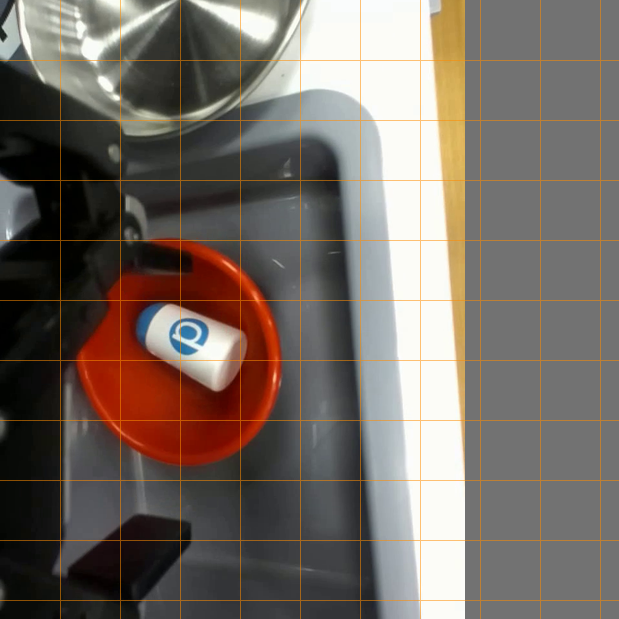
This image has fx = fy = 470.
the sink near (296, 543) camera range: 26.9 centimetres
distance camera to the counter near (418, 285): 16.4 centimetres
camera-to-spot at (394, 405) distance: 16.9 centimetres
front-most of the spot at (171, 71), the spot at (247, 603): The spot at (171, 71)
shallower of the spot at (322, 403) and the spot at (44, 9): The spot at (44, 9)
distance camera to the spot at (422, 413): 16.8 centimetres
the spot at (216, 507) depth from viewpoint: 28.8 centimetres
